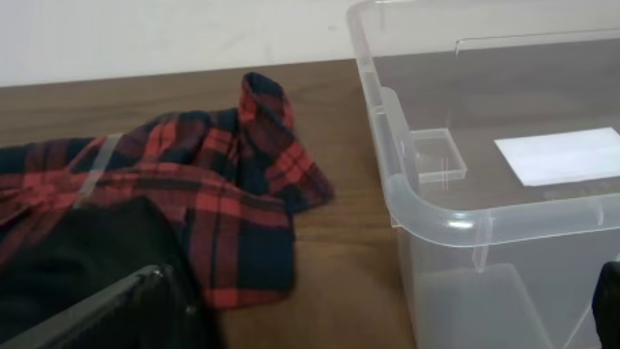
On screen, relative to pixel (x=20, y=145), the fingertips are lower.
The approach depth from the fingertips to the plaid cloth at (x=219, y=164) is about 0.219 m.
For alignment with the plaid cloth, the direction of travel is left.
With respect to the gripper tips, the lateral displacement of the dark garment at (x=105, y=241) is 0.155 m to the left.
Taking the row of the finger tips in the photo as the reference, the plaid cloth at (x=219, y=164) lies above it.
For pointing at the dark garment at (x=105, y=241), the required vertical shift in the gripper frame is down.
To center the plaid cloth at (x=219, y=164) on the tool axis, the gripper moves 0.119 m to the left and 0.098 m down.
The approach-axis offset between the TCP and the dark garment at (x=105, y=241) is 0.127 m.
